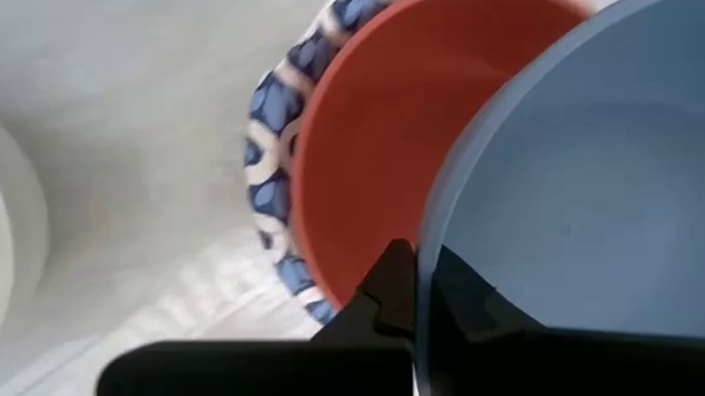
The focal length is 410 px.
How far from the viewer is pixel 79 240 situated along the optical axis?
206 mm

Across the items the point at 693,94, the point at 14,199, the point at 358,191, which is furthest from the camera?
the point at 358,191

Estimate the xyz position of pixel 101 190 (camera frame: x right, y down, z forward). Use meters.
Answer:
(-0.126, -0.004, 0.206)

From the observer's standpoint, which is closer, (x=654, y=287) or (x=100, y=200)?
(x=654, y=287)

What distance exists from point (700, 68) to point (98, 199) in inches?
9.70

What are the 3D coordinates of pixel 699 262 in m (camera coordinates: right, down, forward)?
(0.115, 0.022, 0.130)

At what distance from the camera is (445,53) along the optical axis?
187 mm

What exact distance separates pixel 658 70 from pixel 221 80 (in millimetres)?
186

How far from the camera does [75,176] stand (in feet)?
0.666

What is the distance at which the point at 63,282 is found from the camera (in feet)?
0.675

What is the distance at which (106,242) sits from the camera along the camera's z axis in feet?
0.685

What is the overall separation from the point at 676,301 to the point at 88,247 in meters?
0.254

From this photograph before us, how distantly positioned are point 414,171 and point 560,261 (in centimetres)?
9.5

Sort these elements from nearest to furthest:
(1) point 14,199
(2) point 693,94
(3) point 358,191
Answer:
(2) point 693,94 → (1) point 14,199 → (3) point 358,191

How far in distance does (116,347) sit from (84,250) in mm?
54

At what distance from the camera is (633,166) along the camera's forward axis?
12.0cm

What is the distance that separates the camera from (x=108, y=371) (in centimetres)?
3.7

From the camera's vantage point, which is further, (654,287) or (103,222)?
(103,222)

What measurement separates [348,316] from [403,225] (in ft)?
0.478

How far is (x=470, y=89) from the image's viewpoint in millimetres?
202

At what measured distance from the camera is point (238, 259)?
0.223m

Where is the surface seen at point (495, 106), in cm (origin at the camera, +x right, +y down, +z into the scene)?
(3.1, -2.0, 8.5)

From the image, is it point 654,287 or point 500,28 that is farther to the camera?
point 500,28
